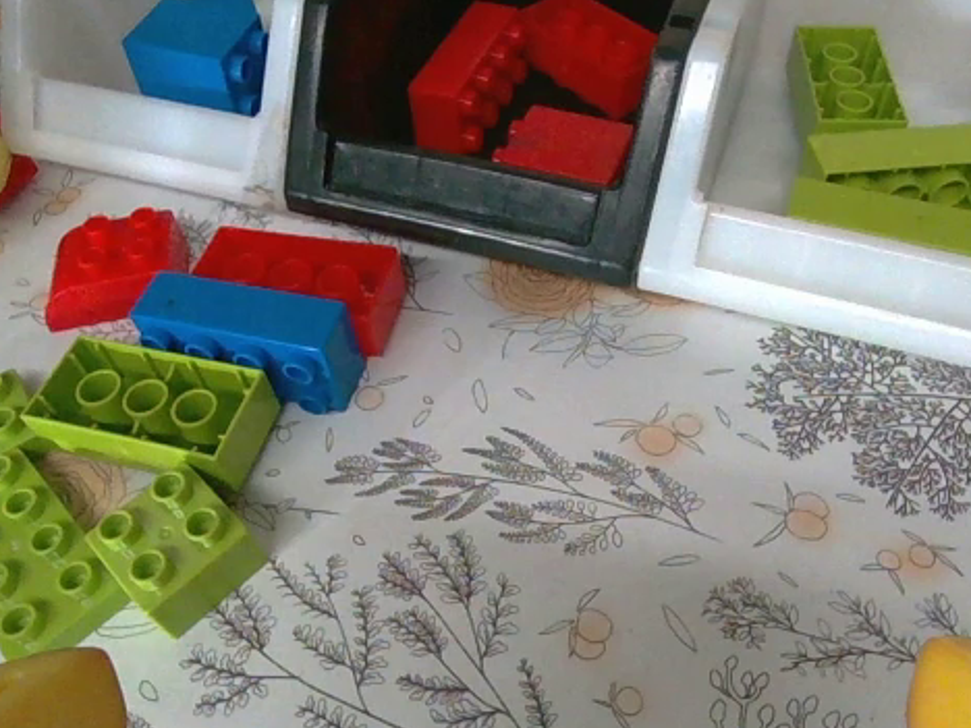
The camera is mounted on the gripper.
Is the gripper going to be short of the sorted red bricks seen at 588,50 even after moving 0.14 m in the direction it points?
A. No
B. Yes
B
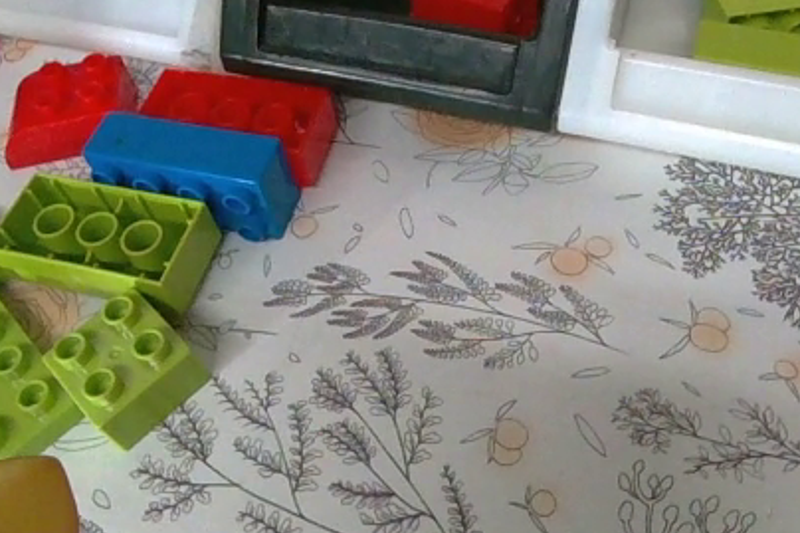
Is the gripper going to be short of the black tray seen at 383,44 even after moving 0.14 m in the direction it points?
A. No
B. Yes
B
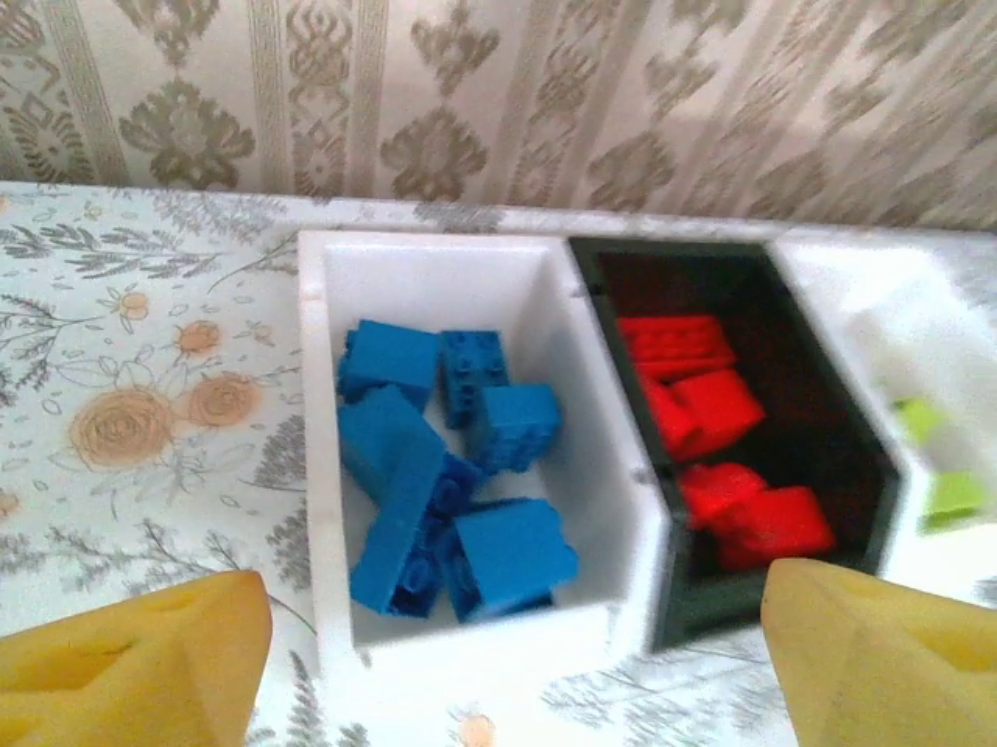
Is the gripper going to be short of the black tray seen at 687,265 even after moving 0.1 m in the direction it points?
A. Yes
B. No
A
